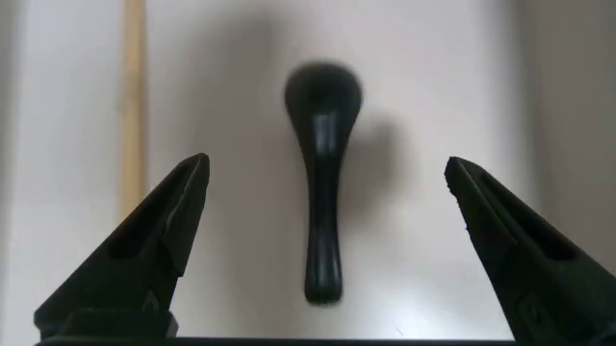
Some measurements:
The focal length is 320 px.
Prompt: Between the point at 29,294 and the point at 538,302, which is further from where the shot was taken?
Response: The point at 29,294

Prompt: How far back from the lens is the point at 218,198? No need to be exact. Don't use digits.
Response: Twenty-one centimetres

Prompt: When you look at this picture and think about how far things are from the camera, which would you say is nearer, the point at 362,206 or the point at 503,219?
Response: The point at 503,219

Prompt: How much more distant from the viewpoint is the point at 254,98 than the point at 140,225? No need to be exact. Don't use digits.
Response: Thirteen centimetres

